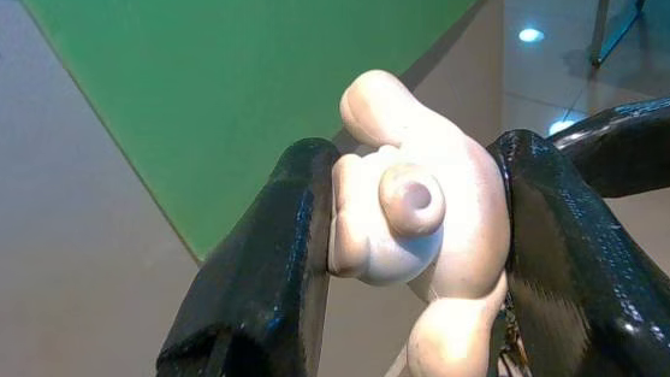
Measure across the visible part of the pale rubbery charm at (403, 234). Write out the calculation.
Actual span ≈ 3.0 cm
Edges: (331, 230), (507, 240)
Span in pixels = √((507 - 331)² + (240 - 230)²) = 176 px
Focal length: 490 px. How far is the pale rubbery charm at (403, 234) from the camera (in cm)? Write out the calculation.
Distance from the camera = focal length × actual span / span in pixels = 490 × 3.0 / 176 = 8.4 cm
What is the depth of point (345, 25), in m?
0.463
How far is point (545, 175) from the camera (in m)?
0.080
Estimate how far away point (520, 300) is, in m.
0.082
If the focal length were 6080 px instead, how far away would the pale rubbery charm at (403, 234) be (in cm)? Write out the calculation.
Distance from the camera = focal length × actual span / span in pixels = 6080 × 3.0 / 176 = 103.6 cm
